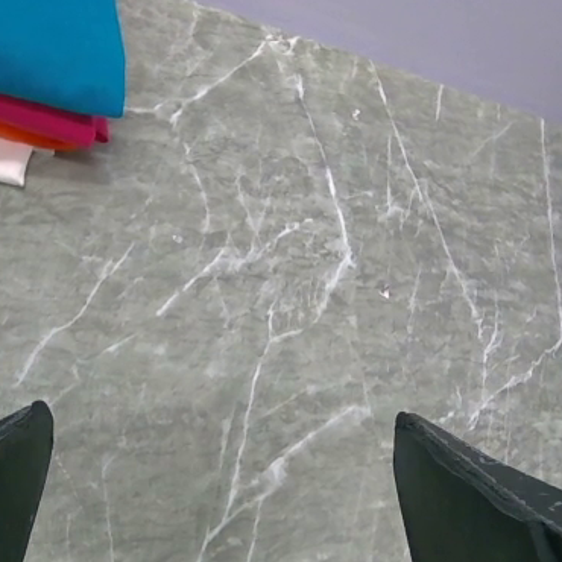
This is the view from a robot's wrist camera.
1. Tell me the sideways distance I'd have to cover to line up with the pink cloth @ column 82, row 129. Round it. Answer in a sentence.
Measured sideways from the fingers, the position of the pink cloth @ column 82, row 129 is 10cm to the left.
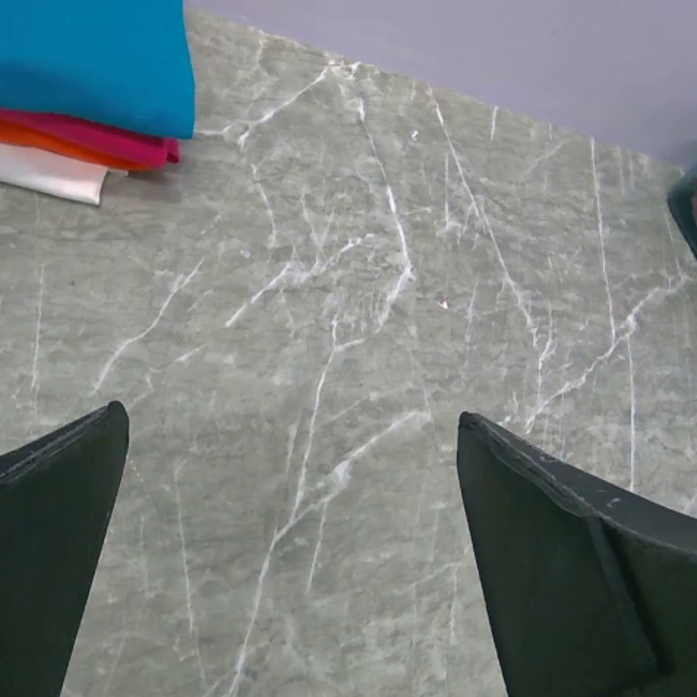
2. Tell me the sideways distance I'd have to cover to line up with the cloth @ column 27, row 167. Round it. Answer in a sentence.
Measured sideways from the fingers, the position of the cloth @ column 27, row 167 is 19cm to the left.
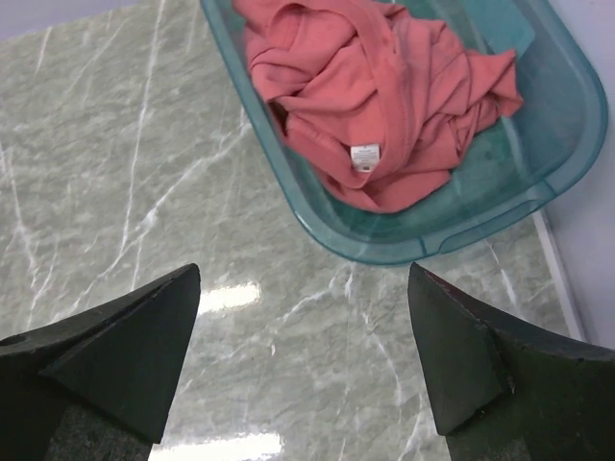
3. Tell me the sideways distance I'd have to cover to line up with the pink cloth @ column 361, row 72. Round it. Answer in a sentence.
Measured sideways from the fingers, the position of the pink cloth @ column 361, row 72 is 4cm to the right.
